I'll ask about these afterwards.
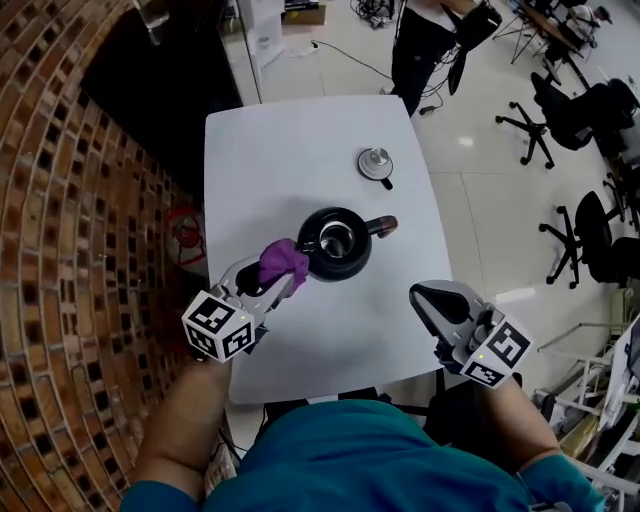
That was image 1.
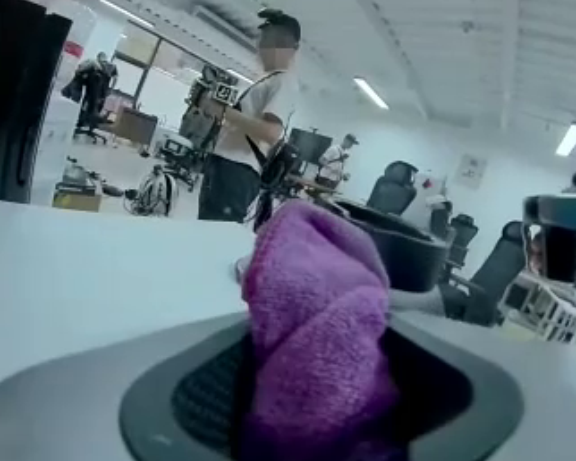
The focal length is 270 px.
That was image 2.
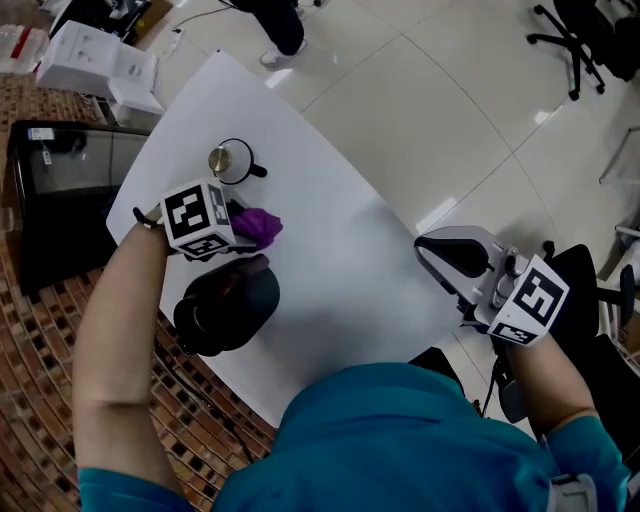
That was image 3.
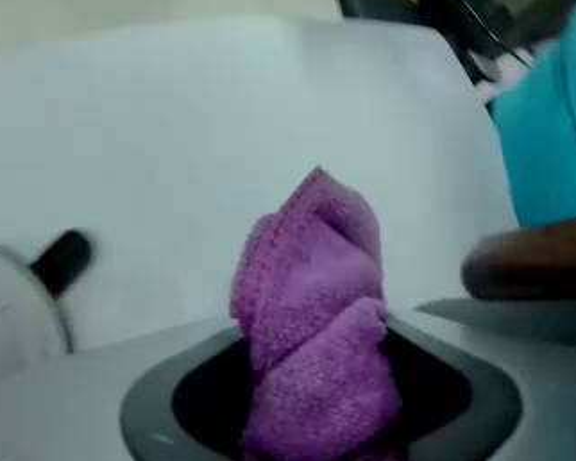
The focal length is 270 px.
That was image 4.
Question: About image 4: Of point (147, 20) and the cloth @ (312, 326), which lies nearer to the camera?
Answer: cloth @ (312, 326)

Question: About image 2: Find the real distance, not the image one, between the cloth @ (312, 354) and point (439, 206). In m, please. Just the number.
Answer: 3.65

